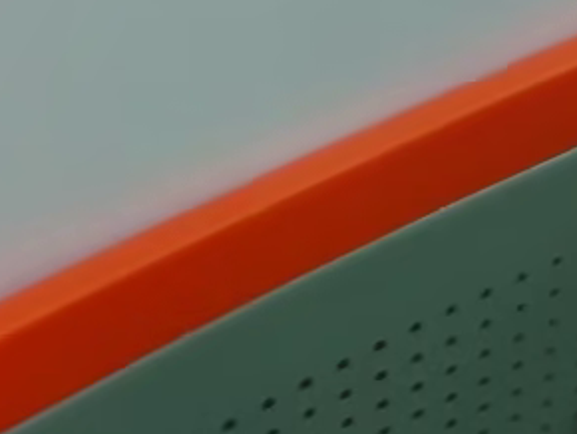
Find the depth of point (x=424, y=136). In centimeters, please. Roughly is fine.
Roughly 25 cm.
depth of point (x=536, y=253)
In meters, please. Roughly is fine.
Maybe 0.29 m.
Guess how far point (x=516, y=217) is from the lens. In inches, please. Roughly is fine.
11 in.
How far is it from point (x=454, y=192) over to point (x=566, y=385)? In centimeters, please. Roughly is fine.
Roughly 9 cm in a straight line.
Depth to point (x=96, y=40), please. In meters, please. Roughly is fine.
Depth: 0.21 m.
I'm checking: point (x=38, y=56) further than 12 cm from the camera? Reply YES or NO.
YES.
